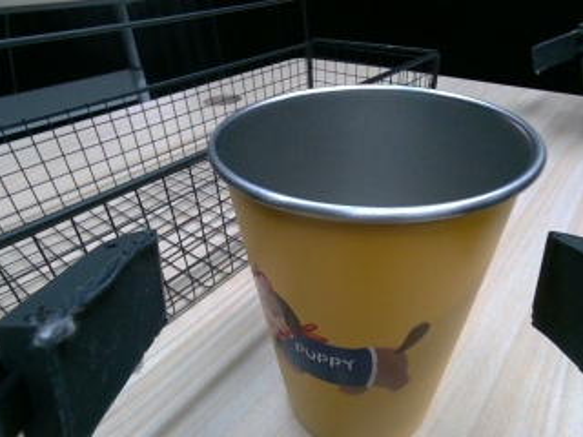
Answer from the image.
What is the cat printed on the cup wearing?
The animal on the cup is a dog, not a cat, and it wears a dark top with "PUPPY" on it.
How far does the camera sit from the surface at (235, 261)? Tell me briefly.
Relative to the camera, the surface at (235, 261) sits at a depth of 242 mm.
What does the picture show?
A yellow metal cup with a cartoon dog on it stands on a light wooden surface between dark gripper fingers, beside a black wire basket.
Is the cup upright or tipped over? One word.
Upright
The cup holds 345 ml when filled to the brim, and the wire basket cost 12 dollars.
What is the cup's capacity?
The cup's capacity is 345 ml.
